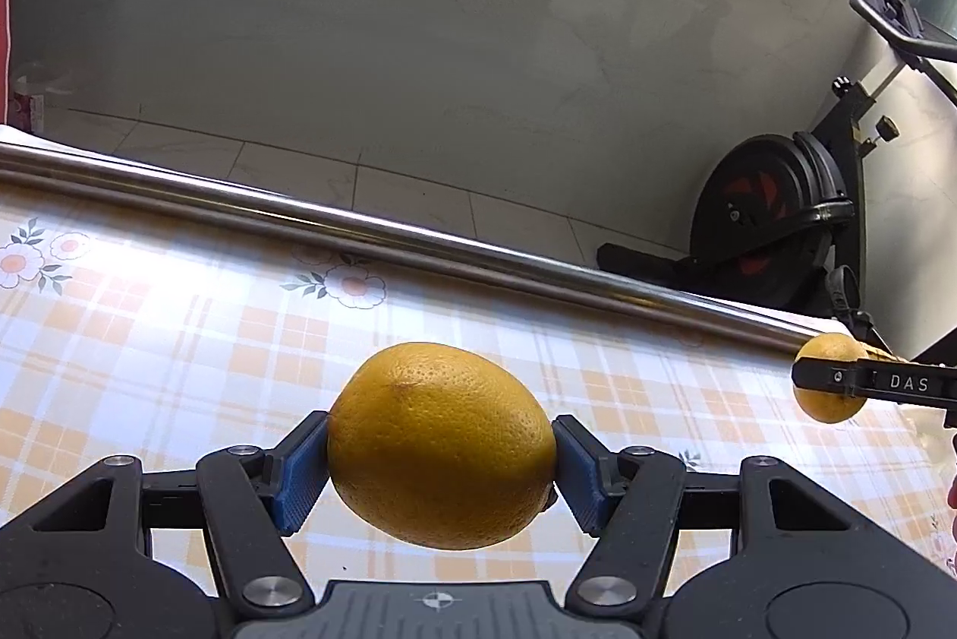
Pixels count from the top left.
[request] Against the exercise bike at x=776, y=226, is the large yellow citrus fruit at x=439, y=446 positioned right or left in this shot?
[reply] Left.
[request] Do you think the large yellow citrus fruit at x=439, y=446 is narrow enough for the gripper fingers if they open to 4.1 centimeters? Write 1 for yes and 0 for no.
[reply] 0
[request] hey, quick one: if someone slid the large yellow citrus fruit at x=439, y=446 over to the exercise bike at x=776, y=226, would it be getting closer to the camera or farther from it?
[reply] Farther.
